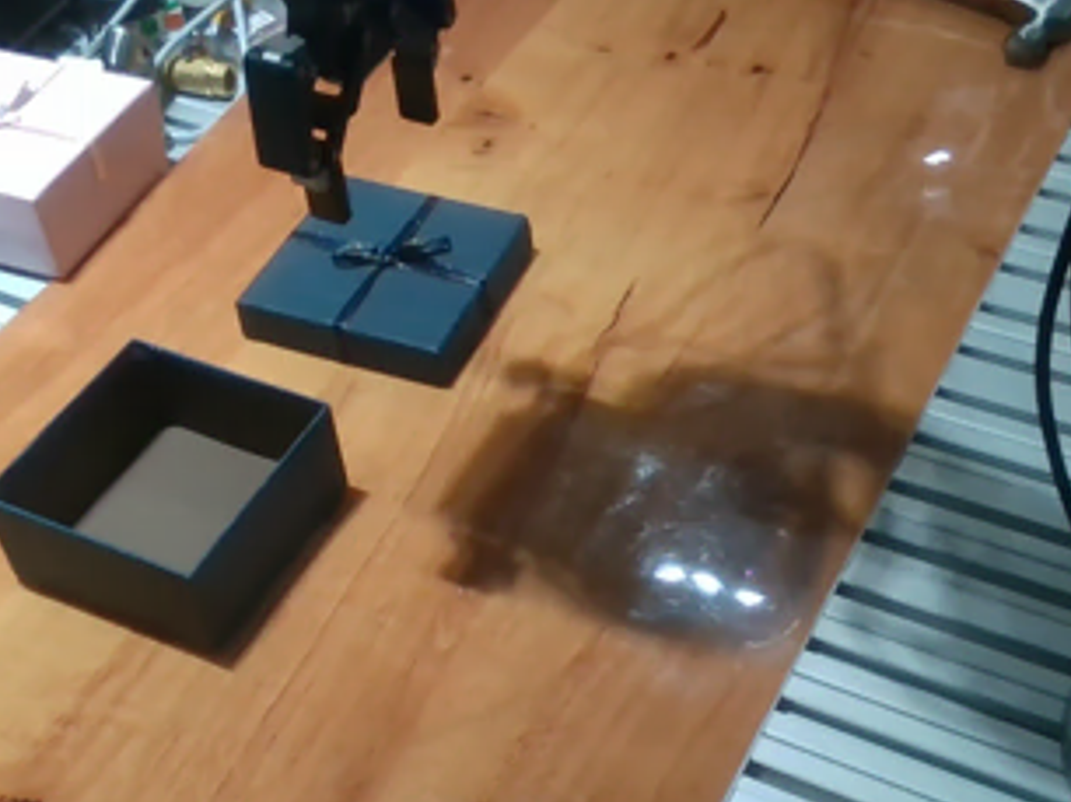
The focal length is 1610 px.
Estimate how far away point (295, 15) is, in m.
0.74
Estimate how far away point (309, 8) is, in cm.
73.5
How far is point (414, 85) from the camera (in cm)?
85.0
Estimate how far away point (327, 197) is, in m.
0.80
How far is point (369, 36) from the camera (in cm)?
76.2
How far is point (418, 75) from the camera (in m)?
0.84
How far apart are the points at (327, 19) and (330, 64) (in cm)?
2.2
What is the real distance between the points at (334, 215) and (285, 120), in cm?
7.2
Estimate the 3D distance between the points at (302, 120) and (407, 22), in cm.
8.9
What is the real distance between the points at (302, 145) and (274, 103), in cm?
2.3
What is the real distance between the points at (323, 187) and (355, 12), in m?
0.09
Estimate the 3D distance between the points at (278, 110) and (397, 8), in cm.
8.4
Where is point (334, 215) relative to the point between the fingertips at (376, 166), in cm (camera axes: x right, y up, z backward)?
-1.6, -3.2, 3.6
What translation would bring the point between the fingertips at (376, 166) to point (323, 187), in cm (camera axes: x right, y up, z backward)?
-1.9, -2.1, 5.3
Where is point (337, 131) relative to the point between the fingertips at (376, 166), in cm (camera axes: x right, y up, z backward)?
-1.0, 0.3, 6.7
